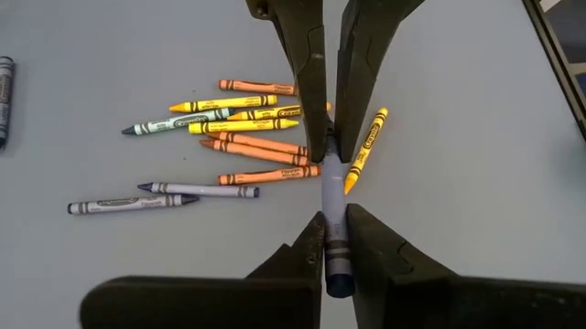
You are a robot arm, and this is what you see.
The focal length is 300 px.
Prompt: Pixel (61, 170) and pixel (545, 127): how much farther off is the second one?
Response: 6.4 cm

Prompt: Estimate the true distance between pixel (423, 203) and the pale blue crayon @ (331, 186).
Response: 17.0 cm

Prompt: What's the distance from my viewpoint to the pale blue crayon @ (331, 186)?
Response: 10.7 cm

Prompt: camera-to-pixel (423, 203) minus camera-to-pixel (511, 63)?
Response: -7.3 cm

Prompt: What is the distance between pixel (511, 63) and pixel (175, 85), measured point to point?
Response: 35.0 cm

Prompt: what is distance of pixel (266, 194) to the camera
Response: 23.7 cm

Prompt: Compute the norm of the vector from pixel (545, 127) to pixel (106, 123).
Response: 40.9 cm

